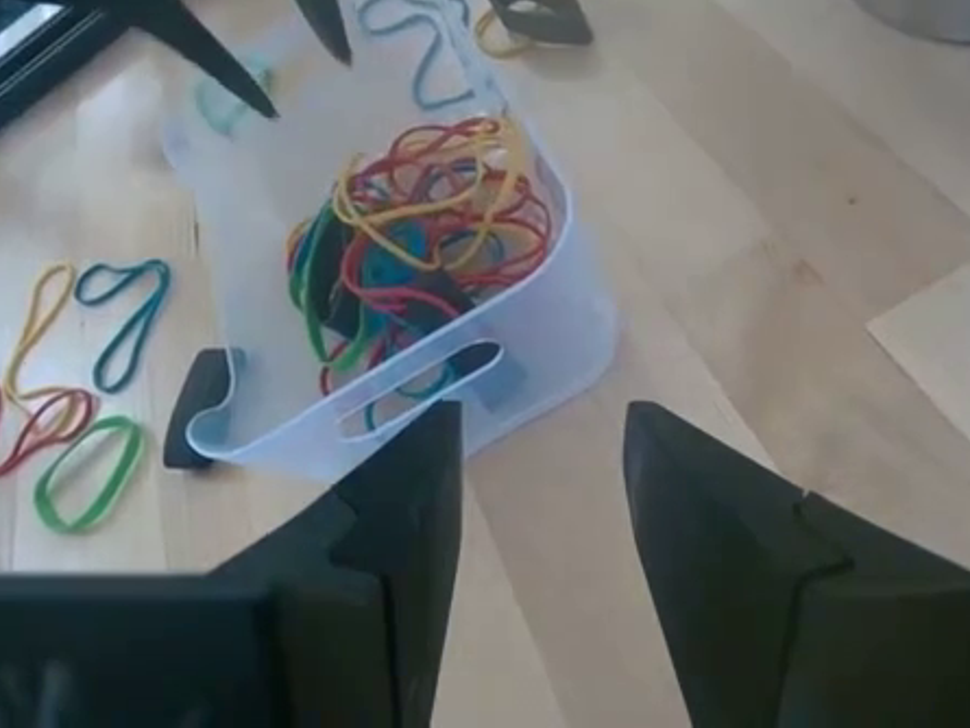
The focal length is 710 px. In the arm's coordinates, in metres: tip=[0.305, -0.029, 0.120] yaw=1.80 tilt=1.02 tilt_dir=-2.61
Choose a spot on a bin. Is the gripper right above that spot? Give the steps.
Bin: at (543, 336)
Where the gripper would land: (699, 616)
Offset right in the image ≈ -0.026 m
Offset up in the image ≈ 0.074 m
Image right, in the arm's axes = (cos(yaw), sin(yaw)) = (cos(1.80), sin(1.80)) = (-0.227, 0.974)
Image up, in the arm's axes = (-sin(yaw), cos(yaw)) = (-0.974, -0.227)
Move = offset right × image right + offset up × image up = -0.026 × (-0.227, 0.974) + 0.074 × (-0.974, -0.227) = (-0.066, -0.042) m
New position = tip + move = (0.305, -0.029) + (-0.066, -0.042) = (0.239, -0.071) m
Length of the move = √((-0.066)² + (-0.042)²) = 0.078 m
Lined up (within 0.02 m)? 0.078 ≥ 0.02, so no
